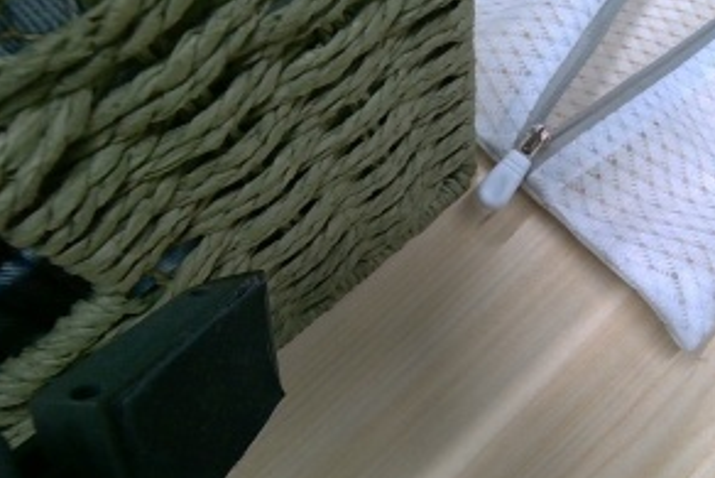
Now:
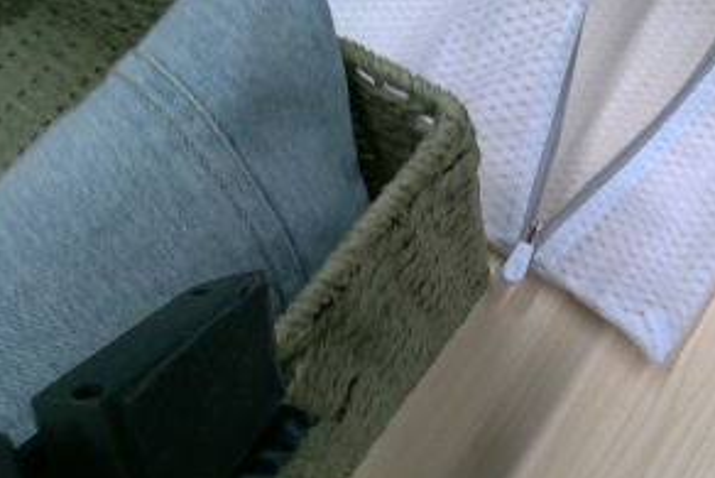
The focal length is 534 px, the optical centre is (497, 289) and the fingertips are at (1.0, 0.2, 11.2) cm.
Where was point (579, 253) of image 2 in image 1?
[595, 182]
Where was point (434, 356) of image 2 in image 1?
[369, 268]
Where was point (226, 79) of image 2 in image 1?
out of view
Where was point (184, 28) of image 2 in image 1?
out of view
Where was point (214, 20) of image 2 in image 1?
out of view
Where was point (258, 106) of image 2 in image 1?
out of view
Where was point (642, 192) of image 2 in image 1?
[696, 108]
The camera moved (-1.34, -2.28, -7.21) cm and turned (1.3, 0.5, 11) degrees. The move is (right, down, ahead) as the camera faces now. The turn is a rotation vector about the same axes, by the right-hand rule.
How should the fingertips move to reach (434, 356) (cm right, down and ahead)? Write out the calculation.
Same point in image 1: (369, 268)
Lens distortion: small
Corrected for the turn = (369, 268) rotated by (-1.3, -0.5, -11) degrees = (364, 305)
Parallax in x = 364 - 434 = -70 px
Pixels from centre = 364 - 497 = -133 px
Depth = (focal length * move right - pixels from centre * move ahead) / parallax = (534 * (-1.34) - (-133) * (-7.21)) / (-70) = (-715.56 - 958.93) / (-70) = -1674.49 / (-70) = 23.9 cm
Right of the camera = (x - centre x) * depth / focal length = (434 - 497) * 23.9 / 534 = -2.8 cm
Down from the camera = (y - centre y) * depth / focal length = (356 - 289) * 23.9 / 534 = 3.0 cm
Offset = (right, down, depth) - fingertips = (-2.8, 3.0, 23.9) - (1.0, 0.2, 11.2) = (-3.8, 2.8, 12.7) cm
Between the fingers? no
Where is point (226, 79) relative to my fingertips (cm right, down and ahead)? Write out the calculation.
Same point in image 1: out of view, so can't triangulate
Depth by eye ≈ 11.9 cm
Right of the camera = (x - centre x) * depth / focal length = (226 - 497) * 11.9 / 534 = -6.0 cm
Down from the camera = (y - centre y) * depth / focal length = (79 - 289) * 11.9 / 534 = -4.7 cm
Offset = (right, down, depth) - fingertips = (-6.0, -4.7, 11.9) - (1.0, 0.2, 11.2) = (-7.0, -4.9, 0.7) cm
Between the fingers? no
